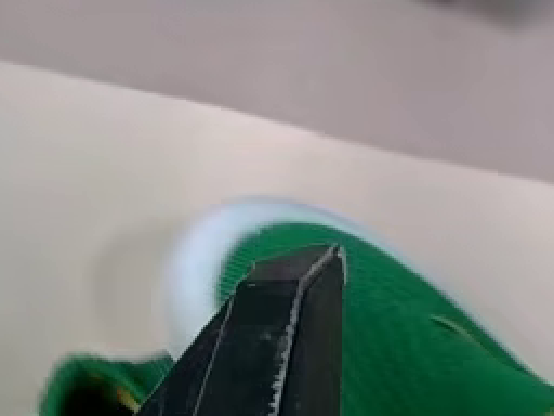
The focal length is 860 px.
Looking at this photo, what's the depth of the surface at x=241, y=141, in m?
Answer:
about 0.28 metres
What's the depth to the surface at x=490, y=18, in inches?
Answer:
about 15 inches
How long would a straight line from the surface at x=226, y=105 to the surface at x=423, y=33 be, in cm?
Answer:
about 11 centimetres
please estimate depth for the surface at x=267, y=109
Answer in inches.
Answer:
about 12 inches
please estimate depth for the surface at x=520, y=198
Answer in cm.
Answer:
about 29 centimetres
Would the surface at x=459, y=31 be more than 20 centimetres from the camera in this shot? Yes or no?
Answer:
yes
